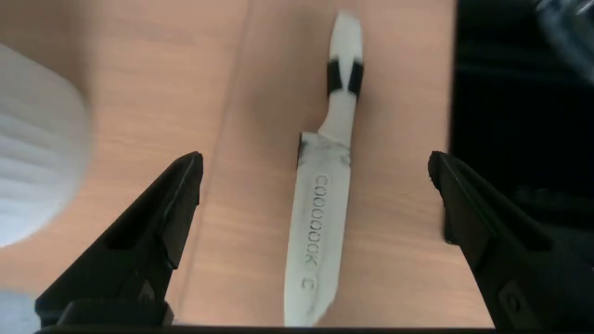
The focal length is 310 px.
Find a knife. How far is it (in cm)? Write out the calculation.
Location: (319, 231)
Endpoints: (297, 167), (350, 173)
Size in pixels = √((350 − 297)² + (173 − 167)²) = 53 px
True size ≈ 3.9 cm
Distance from the camera = focal length × true size ÷ size in pixels = 310 × 3.9 ÷ 53 = 22.8 cm
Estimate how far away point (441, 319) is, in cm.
20.9
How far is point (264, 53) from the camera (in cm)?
25.3
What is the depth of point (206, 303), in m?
0.217
